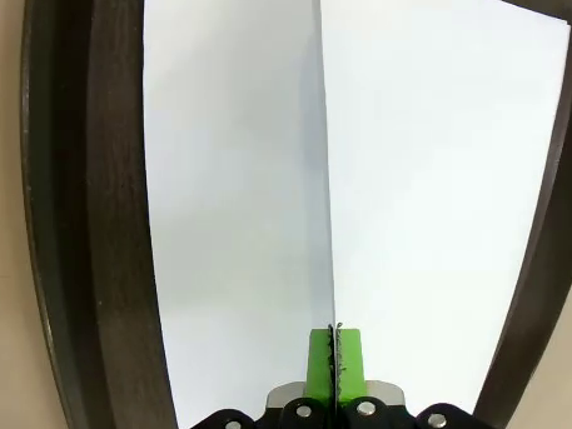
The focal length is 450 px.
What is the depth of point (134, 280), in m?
0.174
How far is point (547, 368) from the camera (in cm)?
35.7
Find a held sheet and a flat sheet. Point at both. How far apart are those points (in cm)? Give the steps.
Held sheet: at (443, 173), depth ≈ 21.5 cm
Flat sheet: at (230, 186), depth ≈ 17.5 cm
Gap in the image plane ≈ 9.7 cm
Depth gap = 21.5 − 17.5 = 4.0 cm
Distance = √(gap in the image plane² + depth gap²) = √(9.7² + 4.0²) = 10.5 cm
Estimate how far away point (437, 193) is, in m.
0.218
